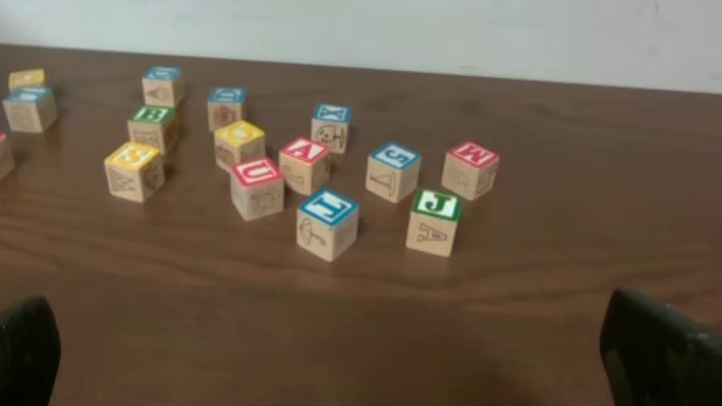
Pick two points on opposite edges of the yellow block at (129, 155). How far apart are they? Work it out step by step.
Actual size ~ 3.5 cm
Opposite edges: (109, 155), (157, 155)
Size in the image = 157 - 109 = 48 px
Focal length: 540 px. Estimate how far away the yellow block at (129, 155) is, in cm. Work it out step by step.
Depth = focal length * actual size / size in the image = 540 * 3.5 / 48 = 39.4 cm
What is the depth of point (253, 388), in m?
0.267
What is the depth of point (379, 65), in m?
0.618
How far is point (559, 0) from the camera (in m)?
0.564
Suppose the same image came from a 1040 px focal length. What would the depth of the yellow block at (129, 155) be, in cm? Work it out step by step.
Depth = focal length * actual size / size in the image = 1040 * 3.5 / 48 = 75.8 cm
